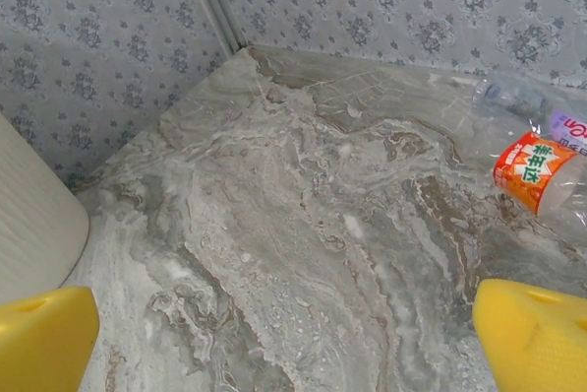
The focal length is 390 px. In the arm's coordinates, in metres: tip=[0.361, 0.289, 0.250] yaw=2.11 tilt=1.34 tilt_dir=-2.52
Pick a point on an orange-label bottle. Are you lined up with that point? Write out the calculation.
Orange-label bottle: pixel (533, 170)
Spot straight below the gripper: below the picture
Error right in the picture ≈ 0.150 m
Error up in the picture ≈ 0.170 m
Picture right, in the arm's axes = (cos(yaw), sin(yaw)) = (cos(2.11), sin(2.11)) = (-0.513, 0.858)
Picture up, in the arm's axes = (-sin(yaw), cos(yaw)) = (-0.858, -0.513)
Move = error right × picture right + error up × picture up = 0.150 × (-0.513, 0.858) + 0.170 × (-0.858, -0.513) = (-0.223, 0.041) m
Target = tip + move = (0.361, 0.289) + (-0.223, 0.041) = (0.138, 0.330) m
Length of the move = √((-0.223)² + 0.041²) = 0.227 m
Lined up (within 0.02 m)? 0.227 ≥ 0.02, so no
